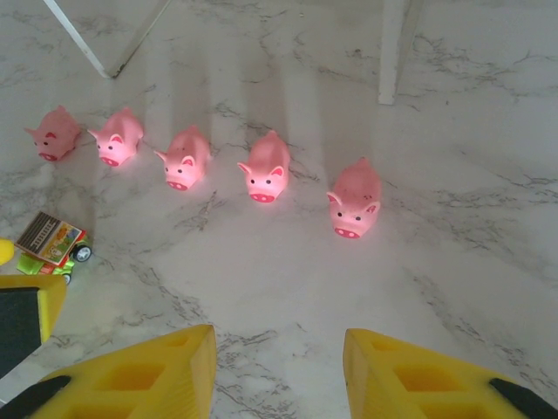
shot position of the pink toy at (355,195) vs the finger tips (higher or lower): higher
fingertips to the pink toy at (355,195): 0.133 m
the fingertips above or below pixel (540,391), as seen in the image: above
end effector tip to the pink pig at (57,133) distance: 0.306 m
